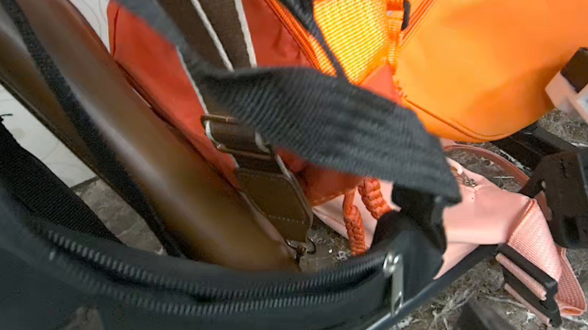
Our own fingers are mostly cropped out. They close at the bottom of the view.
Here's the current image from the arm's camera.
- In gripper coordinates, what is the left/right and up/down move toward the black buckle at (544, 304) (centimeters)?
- 21.5 cm to the right; 16.9 cm down
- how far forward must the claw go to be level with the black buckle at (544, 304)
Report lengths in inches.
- around 5.3 in
